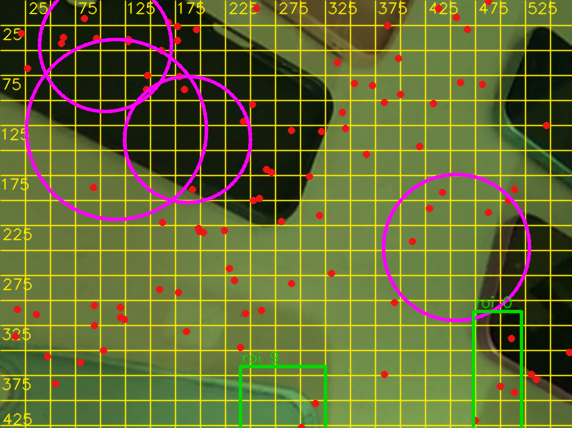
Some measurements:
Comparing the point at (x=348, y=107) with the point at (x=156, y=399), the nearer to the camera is the point at (x=156, y=399).
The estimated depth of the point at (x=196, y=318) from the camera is 0.283 m.
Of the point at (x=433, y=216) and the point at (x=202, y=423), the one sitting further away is the point at (x=433, y=216).
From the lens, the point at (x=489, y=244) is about 0.355 m away.
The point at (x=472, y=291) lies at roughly 0.342 m from the camera.
